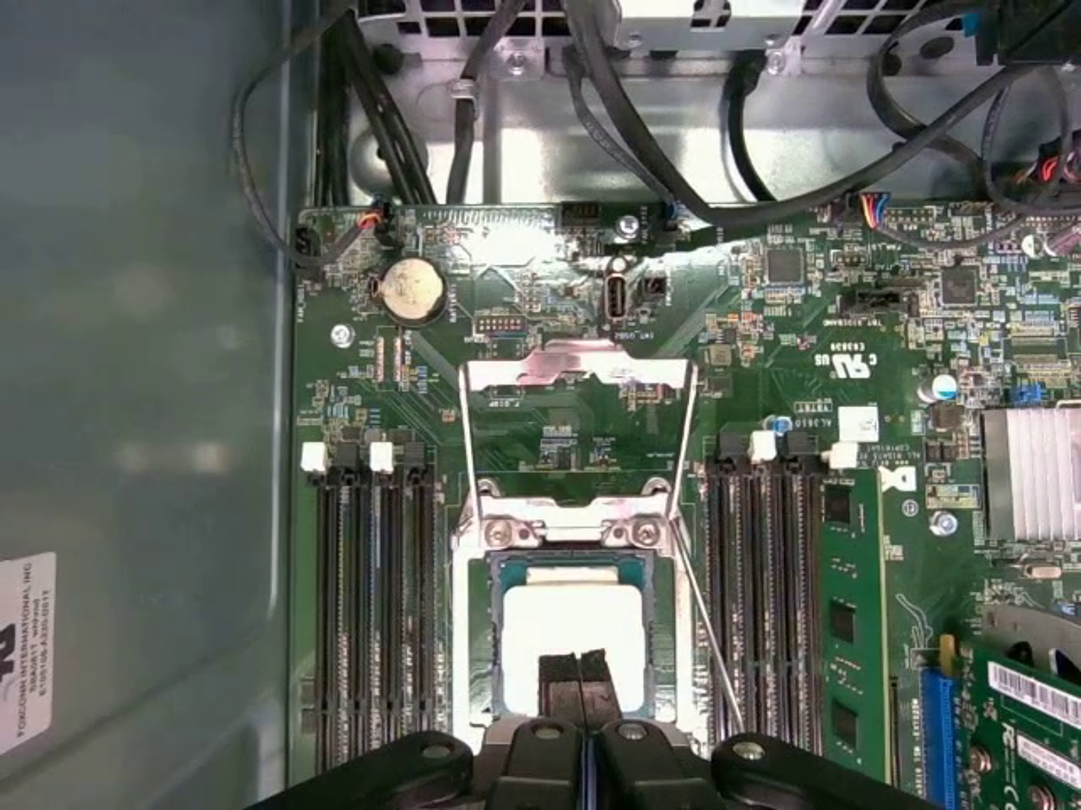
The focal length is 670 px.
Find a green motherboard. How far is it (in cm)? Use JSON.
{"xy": [688, 341], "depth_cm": 22.0}
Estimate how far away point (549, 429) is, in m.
0.218
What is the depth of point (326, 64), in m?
0.241
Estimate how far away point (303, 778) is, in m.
0.207
